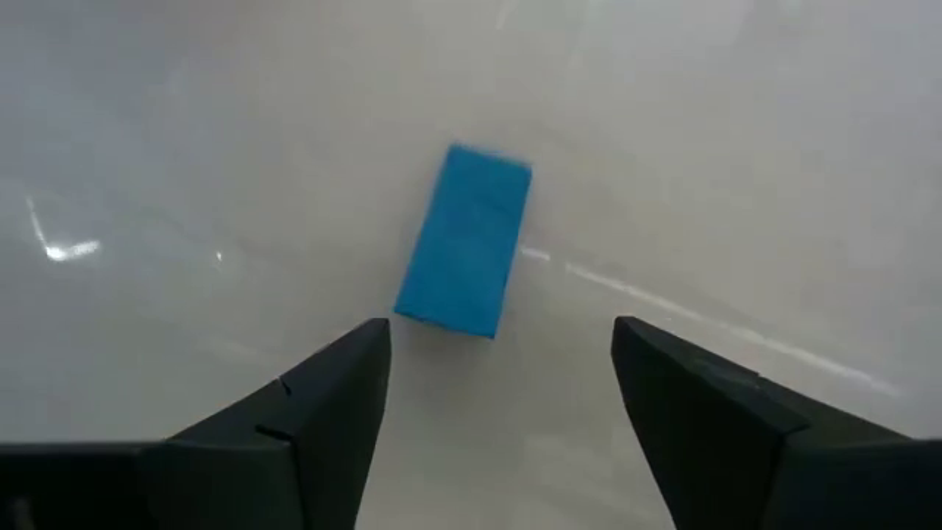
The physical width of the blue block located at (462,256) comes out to 30 millimeters.
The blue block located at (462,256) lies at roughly 150 millimeters from the camera.
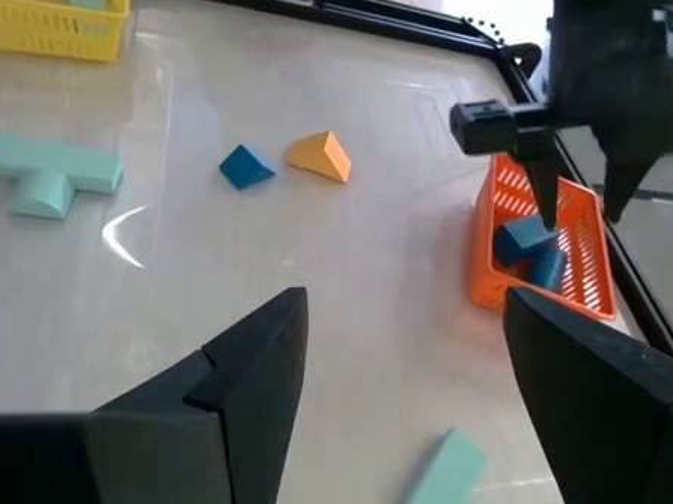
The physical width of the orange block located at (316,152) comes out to 36 millimeters.
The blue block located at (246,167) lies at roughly 405 millimeters from the camera.
